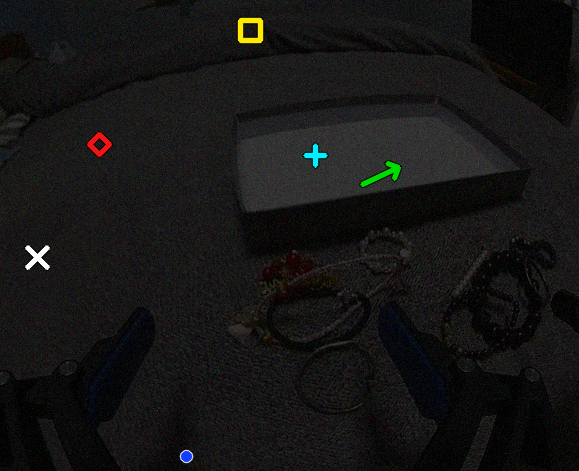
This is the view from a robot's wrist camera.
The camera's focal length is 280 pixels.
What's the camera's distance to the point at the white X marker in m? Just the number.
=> 0.215
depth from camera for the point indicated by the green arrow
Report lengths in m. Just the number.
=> 0.261
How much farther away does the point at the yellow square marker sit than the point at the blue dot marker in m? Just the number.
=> 0.515
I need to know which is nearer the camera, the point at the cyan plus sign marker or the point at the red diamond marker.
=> point at the cyan plus sign marker
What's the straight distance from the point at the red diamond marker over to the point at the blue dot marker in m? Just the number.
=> 0.485
